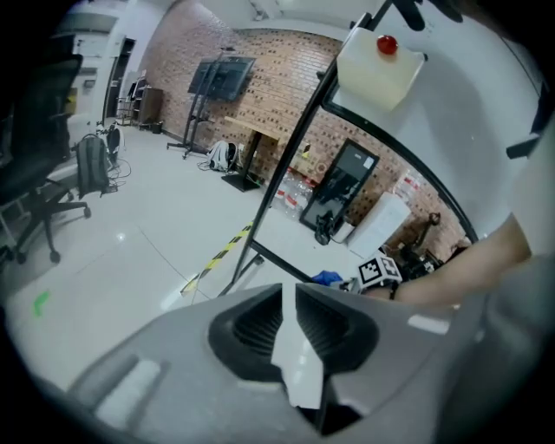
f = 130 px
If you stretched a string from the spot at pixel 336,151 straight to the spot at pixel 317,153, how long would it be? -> 449 mm.
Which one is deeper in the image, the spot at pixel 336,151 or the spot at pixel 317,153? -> The spot at pixel 336,151.
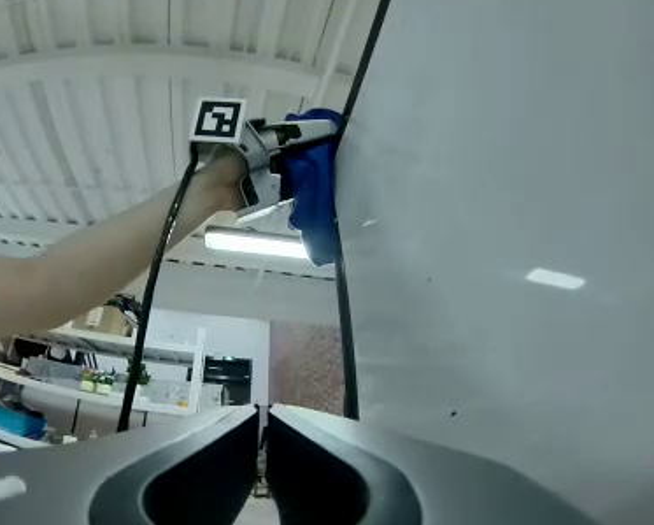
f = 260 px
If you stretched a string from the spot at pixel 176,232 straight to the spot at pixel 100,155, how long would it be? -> 1919 mm.
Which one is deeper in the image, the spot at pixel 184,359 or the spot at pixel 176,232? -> The spot at pixel 184,359.
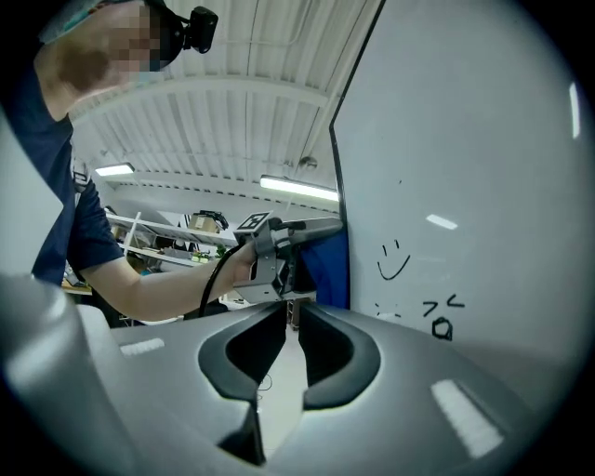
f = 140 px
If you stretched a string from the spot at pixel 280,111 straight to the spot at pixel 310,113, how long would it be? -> 324 mm.
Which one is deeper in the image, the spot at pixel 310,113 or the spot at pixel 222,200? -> The spot at pixel 222,200.
